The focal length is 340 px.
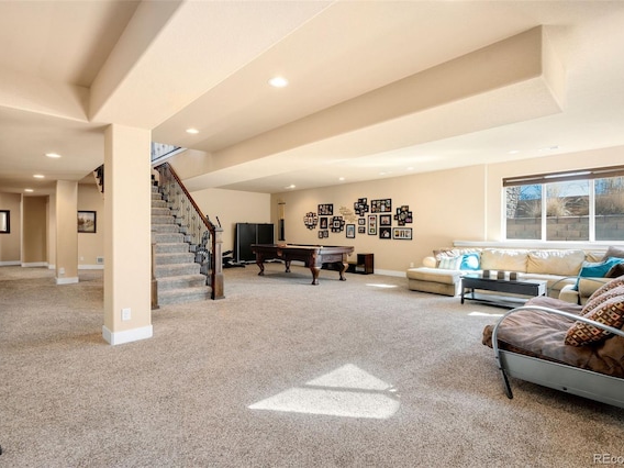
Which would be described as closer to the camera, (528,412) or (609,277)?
(528,412)

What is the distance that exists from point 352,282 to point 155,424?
588 centimetres

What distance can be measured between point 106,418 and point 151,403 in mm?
270

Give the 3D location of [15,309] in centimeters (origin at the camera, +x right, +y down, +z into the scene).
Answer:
(-446, 113, 509)

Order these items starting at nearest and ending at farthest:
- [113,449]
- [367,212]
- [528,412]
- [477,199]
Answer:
[113,449] < [528,412] < [477,199] < [367,212]

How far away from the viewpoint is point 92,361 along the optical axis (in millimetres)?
3099

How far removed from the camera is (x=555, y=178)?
6.51 m

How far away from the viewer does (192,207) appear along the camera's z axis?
697 centimetres

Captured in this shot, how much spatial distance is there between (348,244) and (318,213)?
1.56 m

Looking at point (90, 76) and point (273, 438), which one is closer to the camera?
point (273, 438)

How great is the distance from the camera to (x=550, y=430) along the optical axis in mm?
2056

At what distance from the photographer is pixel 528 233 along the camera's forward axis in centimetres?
695

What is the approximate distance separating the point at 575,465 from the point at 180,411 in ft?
7.58

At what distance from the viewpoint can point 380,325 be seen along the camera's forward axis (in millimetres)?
4267

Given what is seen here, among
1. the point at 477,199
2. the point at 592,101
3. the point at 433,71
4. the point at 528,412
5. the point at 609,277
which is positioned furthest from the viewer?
the point at 477,199

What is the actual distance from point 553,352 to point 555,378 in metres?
0.17

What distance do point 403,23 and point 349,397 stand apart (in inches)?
107

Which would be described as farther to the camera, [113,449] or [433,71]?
[433,71]

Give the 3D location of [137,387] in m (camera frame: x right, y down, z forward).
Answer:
(-1.34, 1.18, 2.60)

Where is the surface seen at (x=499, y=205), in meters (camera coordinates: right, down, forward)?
(4.01, -0.60, 7.17)

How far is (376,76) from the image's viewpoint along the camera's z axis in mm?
3236

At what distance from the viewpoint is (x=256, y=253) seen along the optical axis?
8865mm

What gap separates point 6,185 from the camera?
8495mm
